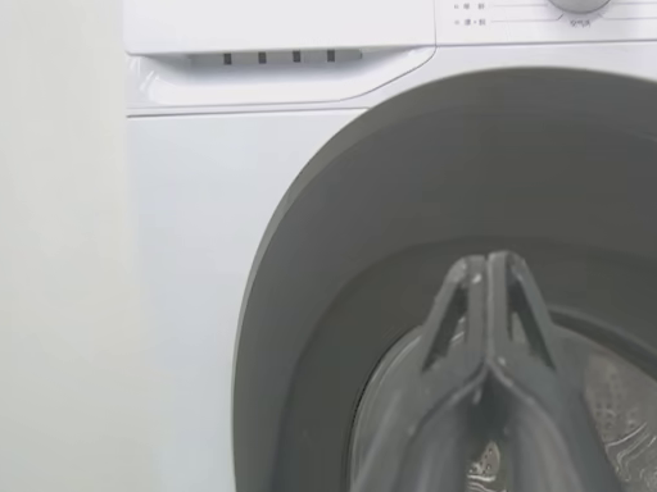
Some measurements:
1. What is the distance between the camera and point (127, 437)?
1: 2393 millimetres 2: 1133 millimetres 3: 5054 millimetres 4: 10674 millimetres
2
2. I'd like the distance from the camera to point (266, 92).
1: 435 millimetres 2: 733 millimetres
1
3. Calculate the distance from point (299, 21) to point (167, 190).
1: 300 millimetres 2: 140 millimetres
2
